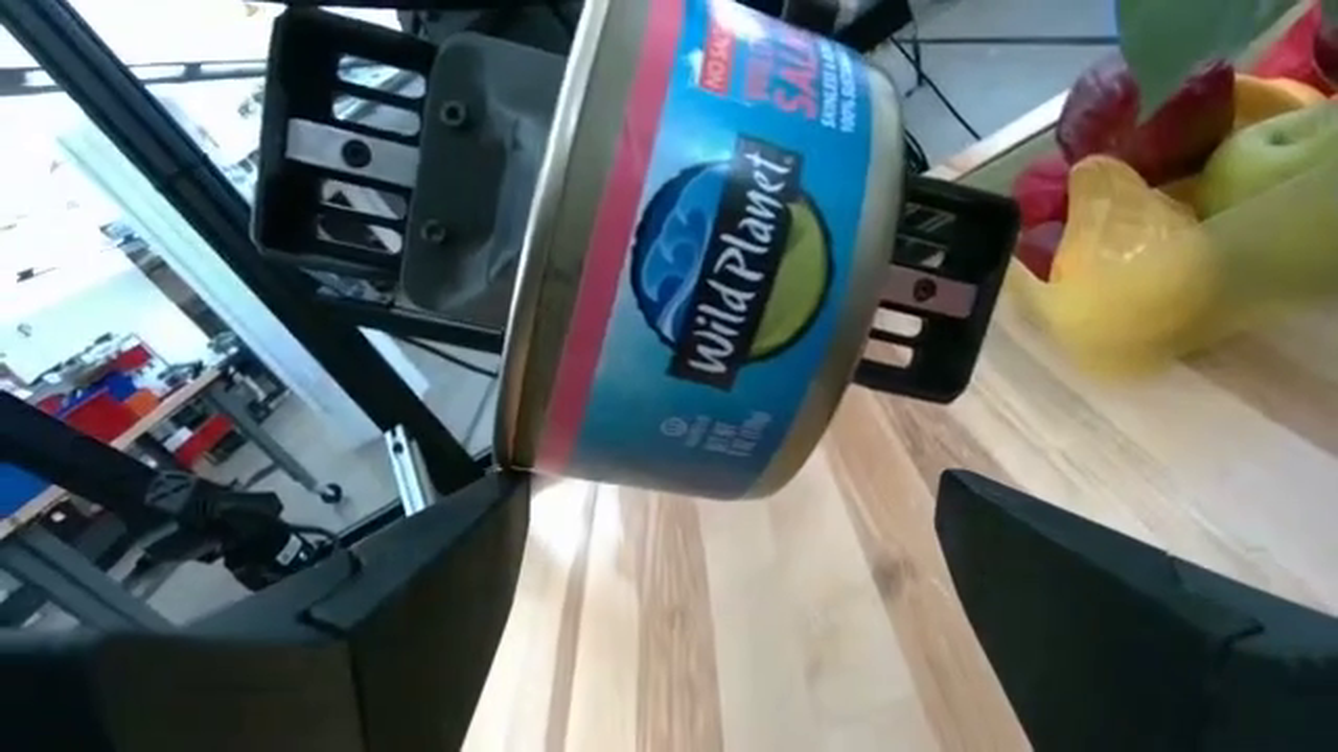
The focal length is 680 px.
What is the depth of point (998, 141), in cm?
65.1
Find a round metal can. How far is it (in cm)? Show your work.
Location: (718, 205)
Opposite edges: (530, 217), (880, 283)
Size in the image = √((880 − 530)² + (283 − 217)²) = 356 px
True size ≈ 4.4 cm
Distance = focal length × true size ÷ size in the image = 680 × 4.4 ÷ 356 = 8.4 cm
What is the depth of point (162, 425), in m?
3.672
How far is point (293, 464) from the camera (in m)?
3.681
